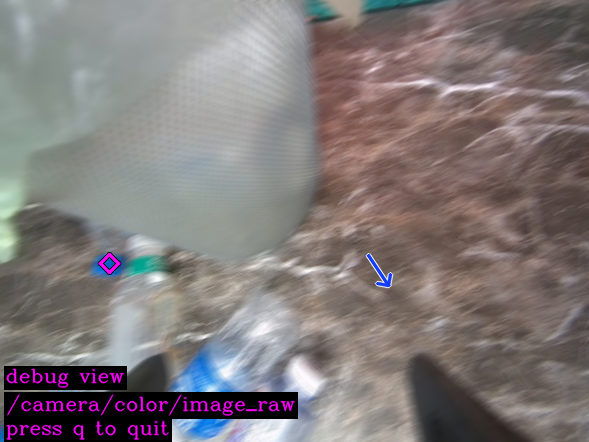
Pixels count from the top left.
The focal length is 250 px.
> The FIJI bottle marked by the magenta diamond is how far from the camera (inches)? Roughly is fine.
12
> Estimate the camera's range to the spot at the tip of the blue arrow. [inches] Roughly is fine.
10
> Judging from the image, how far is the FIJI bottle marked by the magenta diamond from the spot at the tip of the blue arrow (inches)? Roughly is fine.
13
